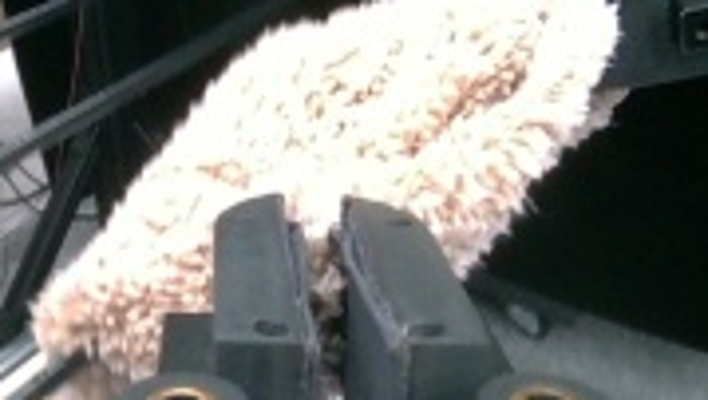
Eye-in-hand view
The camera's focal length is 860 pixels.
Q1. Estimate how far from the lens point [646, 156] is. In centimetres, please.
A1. 120

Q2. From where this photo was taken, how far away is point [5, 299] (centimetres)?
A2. 135

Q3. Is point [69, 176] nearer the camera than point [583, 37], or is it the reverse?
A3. point [583, 37]

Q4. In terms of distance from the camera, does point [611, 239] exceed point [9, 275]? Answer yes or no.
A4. no

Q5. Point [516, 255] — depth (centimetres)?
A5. 137

